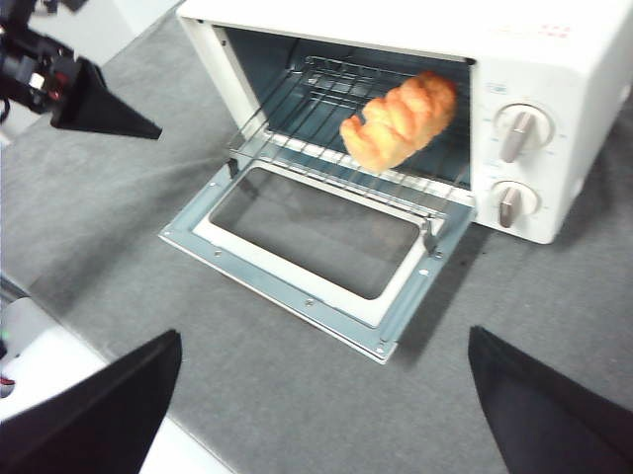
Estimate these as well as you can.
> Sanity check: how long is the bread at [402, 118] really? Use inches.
4.1in
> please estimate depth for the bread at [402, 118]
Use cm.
37.4cm
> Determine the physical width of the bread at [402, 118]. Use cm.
5.7cm
